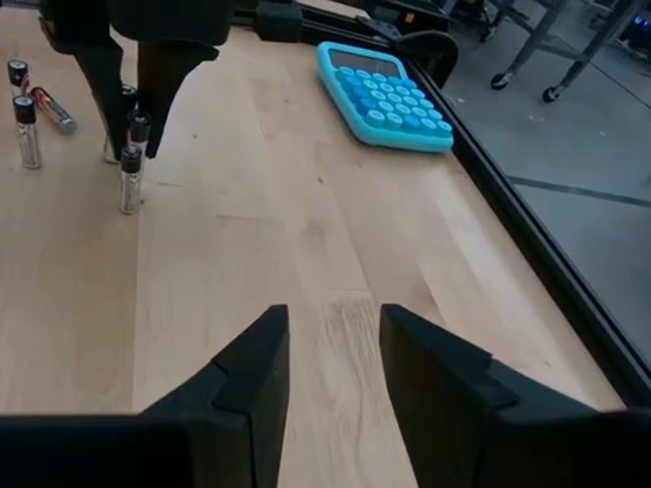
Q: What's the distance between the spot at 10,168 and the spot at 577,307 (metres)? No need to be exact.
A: Straight line: 0.39 m.
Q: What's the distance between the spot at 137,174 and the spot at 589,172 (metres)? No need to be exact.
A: Straight line: 3.21 m.
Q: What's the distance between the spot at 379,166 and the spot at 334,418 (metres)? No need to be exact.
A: Straight line: 0.24 m.
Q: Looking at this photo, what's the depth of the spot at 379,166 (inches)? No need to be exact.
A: Close to 15 in.
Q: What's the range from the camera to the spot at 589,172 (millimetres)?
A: It's 2889 mm away.
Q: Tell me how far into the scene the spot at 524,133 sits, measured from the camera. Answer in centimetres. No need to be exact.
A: 297 cm, roughly.
